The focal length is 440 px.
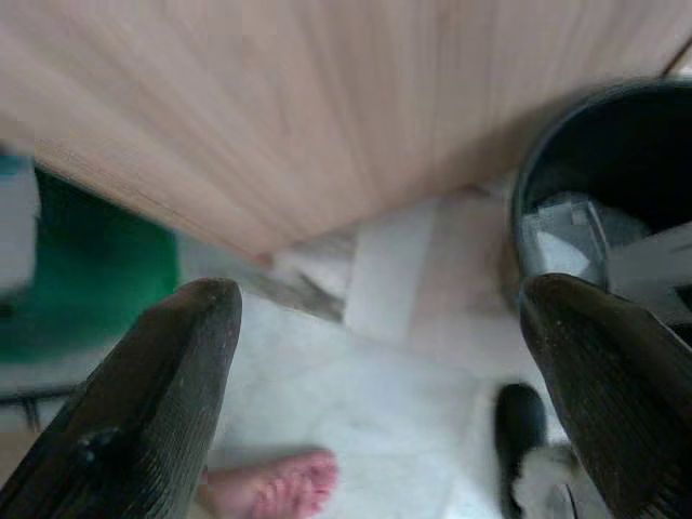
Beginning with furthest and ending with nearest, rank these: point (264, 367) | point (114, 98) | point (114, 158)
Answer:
point (264, 367) → point (114, 158) → point (114, 98)

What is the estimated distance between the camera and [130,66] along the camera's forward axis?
25.4 cm

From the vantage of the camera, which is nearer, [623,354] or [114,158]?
[623,354]

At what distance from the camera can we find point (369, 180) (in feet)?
1.700

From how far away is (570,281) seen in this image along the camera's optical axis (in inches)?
3.50

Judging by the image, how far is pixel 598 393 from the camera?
71 mm

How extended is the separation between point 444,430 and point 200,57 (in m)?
0.573

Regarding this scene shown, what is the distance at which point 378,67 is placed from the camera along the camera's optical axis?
328 millimetres

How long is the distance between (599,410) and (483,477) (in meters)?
0.627

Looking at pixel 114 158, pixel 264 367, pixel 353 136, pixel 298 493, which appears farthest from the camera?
pixel 264 367

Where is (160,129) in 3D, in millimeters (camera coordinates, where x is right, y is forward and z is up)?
(-137, 316, 93)

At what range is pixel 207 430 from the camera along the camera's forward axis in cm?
8.0

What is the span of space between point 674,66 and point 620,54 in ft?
0.326

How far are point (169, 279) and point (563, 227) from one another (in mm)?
638

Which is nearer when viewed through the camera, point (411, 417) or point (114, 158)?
point (114, 158)

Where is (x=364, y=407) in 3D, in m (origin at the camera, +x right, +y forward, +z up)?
(0.023, 0.662, -0.227)

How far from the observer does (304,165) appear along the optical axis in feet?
1.433

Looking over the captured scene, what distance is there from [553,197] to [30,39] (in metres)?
0.600

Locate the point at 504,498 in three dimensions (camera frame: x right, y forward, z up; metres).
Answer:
(0.212, 0.598, -0.332)

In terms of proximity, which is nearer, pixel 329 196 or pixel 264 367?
pixel 329 196

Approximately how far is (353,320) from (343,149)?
0.338 m

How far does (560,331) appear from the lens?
83 millimetres

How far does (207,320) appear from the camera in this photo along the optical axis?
3.10 inches
